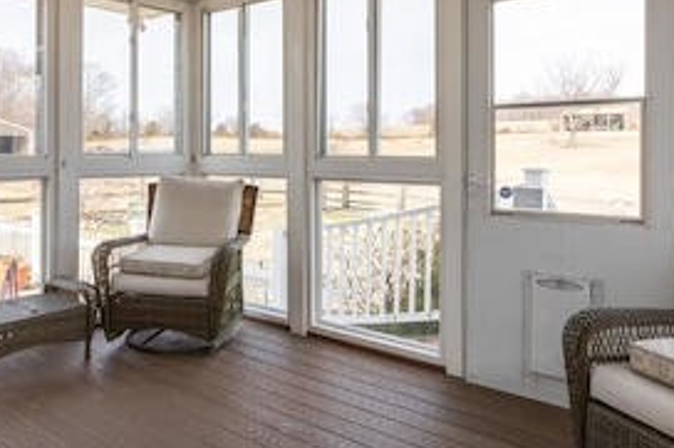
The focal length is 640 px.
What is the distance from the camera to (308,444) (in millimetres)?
2890

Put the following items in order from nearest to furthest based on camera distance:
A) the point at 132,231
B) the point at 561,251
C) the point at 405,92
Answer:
the point at 561,251
the point at 405,92
the point at 132,231

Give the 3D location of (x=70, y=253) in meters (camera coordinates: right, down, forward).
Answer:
(-1.88, 0.19, 4.36)

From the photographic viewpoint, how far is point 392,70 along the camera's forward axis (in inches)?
161

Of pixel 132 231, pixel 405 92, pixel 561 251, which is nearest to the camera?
pixel 561 251

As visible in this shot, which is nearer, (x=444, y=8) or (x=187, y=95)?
(x=444, y=8)

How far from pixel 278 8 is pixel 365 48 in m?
0.88

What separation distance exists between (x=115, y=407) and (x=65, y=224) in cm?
163

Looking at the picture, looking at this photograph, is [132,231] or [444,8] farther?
[132,231]

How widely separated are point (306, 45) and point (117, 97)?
5.07 feet

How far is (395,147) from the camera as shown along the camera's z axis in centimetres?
411

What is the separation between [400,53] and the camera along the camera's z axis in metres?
4.05

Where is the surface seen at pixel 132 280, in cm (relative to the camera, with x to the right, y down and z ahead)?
(-130, 34, 398)

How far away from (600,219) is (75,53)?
3439mm

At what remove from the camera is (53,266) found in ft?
14.1

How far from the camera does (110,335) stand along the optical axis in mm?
4067

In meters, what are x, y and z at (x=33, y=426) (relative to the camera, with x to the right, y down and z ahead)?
(-1.41, 0.91, 2.94)

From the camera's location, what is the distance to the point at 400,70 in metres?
4.05

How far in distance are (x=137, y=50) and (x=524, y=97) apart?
9.76 feet

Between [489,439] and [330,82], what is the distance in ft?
8.15

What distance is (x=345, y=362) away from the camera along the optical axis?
13.2 feet

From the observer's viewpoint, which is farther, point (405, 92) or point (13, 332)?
point (405, 92)

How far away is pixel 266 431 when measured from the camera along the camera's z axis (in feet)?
9.80
